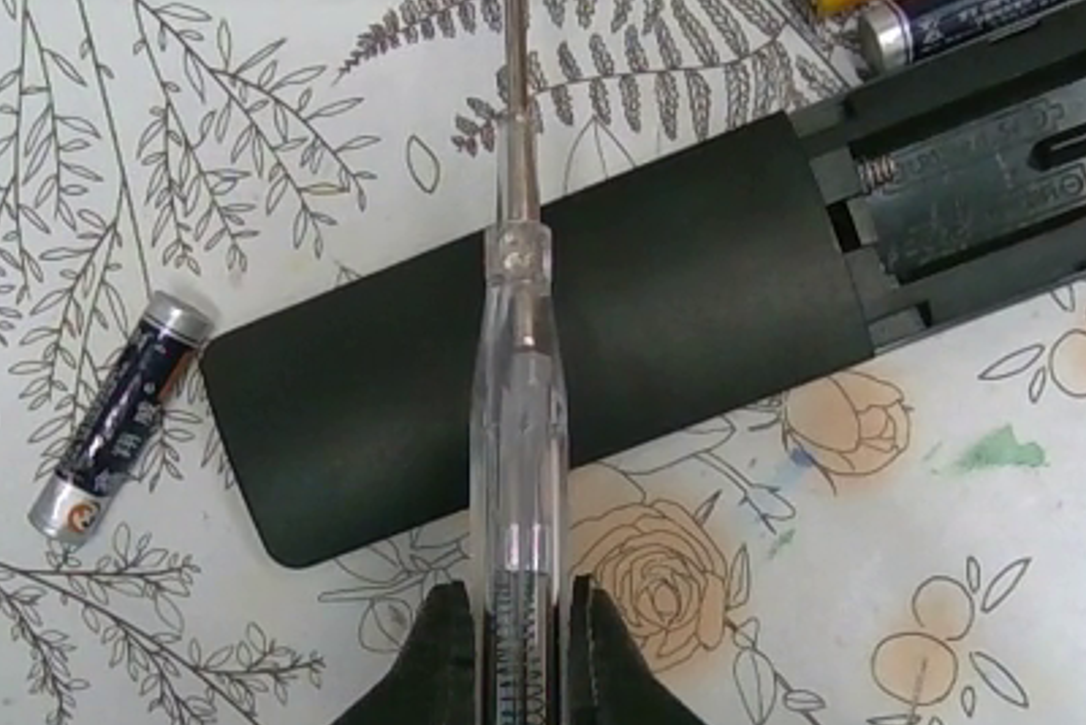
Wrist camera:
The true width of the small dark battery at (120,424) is 11 millimetres.
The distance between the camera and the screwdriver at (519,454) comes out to 130 millimetres.
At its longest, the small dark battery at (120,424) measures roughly 42 millimetres.
